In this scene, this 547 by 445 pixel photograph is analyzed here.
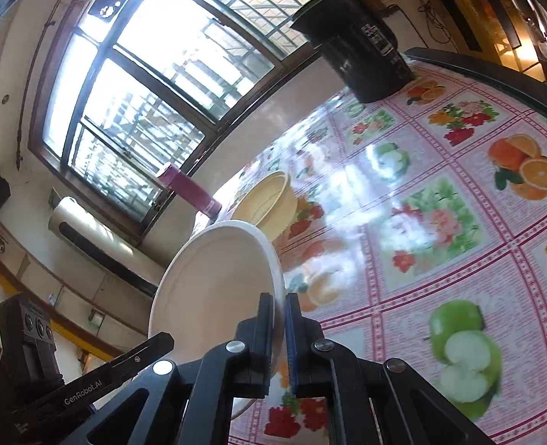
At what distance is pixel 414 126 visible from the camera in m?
0.266

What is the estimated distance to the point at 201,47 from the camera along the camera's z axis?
43.94 inches

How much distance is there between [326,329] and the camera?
19.0 centimetres

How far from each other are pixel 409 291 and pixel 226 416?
159 millimetres

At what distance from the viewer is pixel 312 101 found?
3.823 feet

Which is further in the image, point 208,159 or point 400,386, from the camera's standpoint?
point 208,159

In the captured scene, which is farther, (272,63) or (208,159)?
(208,159)

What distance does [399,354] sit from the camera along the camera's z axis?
0.420 feet

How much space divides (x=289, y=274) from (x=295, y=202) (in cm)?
11.7

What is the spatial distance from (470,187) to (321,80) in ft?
3.862

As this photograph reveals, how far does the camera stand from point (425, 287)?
0.476 feet

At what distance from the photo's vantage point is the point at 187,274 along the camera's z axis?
20.2 centimetres

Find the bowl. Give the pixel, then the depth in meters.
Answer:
(212, 282), 0.199 meters

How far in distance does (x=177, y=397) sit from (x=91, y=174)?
2.440 meters

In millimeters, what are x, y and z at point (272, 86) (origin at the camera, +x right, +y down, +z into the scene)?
(-7, -756, 1156)

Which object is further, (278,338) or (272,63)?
(272,63)

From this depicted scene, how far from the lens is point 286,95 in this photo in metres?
1.161

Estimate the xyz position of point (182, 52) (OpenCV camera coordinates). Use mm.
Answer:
(-570, -1090, 1126)
